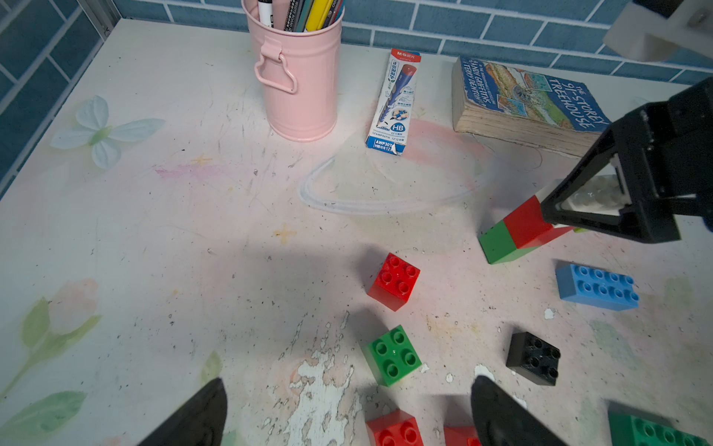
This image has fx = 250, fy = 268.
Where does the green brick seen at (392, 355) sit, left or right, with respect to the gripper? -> right
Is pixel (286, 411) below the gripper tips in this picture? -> yes
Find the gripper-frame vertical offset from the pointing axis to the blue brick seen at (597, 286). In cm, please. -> down by 6.6 centimetres
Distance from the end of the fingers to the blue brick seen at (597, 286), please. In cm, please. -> approx. 29.6 centimetres
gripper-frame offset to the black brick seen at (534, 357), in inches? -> right by 6.4 inches, then down by 3.8 inches, then forward by 3.5 inches
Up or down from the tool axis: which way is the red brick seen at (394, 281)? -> down
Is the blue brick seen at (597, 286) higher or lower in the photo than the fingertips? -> higher
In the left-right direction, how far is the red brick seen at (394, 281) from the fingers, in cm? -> right by 4.0 centimetres
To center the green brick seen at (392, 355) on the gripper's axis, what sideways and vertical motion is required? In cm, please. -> right by 3.4 centimetres, then down by 7.6 centimetres
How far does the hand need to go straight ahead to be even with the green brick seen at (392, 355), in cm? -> approx. 7.3 centimetres
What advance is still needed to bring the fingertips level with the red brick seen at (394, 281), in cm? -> approx. 11.7 centimetres
